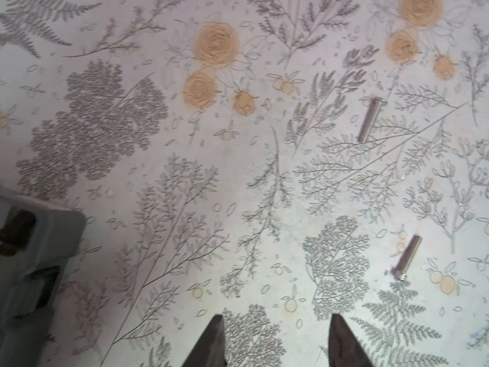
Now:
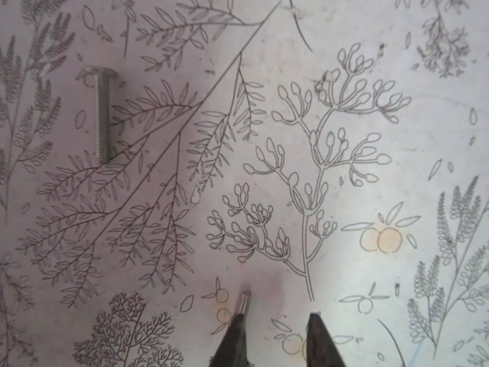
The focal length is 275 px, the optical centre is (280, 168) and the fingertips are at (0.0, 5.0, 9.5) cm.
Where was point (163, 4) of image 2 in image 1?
[412, 83]
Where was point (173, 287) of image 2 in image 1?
[376, 221]
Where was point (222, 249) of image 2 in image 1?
[410, 209]
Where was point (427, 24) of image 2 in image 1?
out of view
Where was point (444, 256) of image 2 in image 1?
out of view
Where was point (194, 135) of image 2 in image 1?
[411, 146]
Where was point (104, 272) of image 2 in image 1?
[339, 200]
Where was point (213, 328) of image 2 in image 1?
[392, 253]
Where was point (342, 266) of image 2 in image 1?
[473, 239]
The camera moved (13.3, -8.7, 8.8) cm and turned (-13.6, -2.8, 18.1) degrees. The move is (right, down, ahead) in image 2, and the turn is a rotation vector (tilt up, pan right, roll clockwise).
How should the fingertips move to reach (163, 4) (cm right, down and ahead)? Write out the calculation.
Same point in image 1: (412, 83)
Lens distortion: small
With the camera's turn undone = (412, 83) rotated by (13.6, 2.8, -18.1) degrees = (398, -46)
Disparity in x = 398 - 163 = 235 px
Pixels from centre = 398 - 280 = 118 px
Depth = (focal length · move right - pixels from centre · move ahead) / disparity = (275 · 13.3 - 118 · 8.8) / 235 = (3657.5 - 1038.4) / 235 = 2619.1 / 235 = 11.1 cm
Right of the camera ≈ -4.7 cm
Down from the camera ≈ -6.2 cm
From the fingertips = (right, down, depth) - fingertips = (-4.7, -6.2, 11.1) - (0.0, 5.0, 9.5) = (-4.7, -11.2, 1.6) cm
If I closed now, would that point be between the fingertips? no
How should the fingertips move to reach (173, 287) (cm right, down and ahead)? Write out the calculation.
Same point in image 1: (376, 221)
Lens distortion: small
With the camera's turn undone = (376, 221) rotated by (13.6, 2.8, -18.1) degrees = (392, 122)
Disparity in x = 392 - 173 = 219 px
Pixels from centre = 392 - 280 = 112 px
Depth = (focal length · move right - pixels from centre · move ahead) / disparity = (275 · 13.3 - 112 · 8.8) / 219 = (3657.5 - 985.6) / 219 = 2671.9 / 219 = 12.2 cm
Right of the camera ≈ -4.7 cm
Down from the camera ≈ 4.9 cm
From the fingertips = (right, down, depth) - fingertips = (-4.7, 4.9, 12.2) - (0.0, 5.0, 9.5) = (-4.7, -0.1, 2.7) cm
If I closed now, would that point be between the fingertips? no
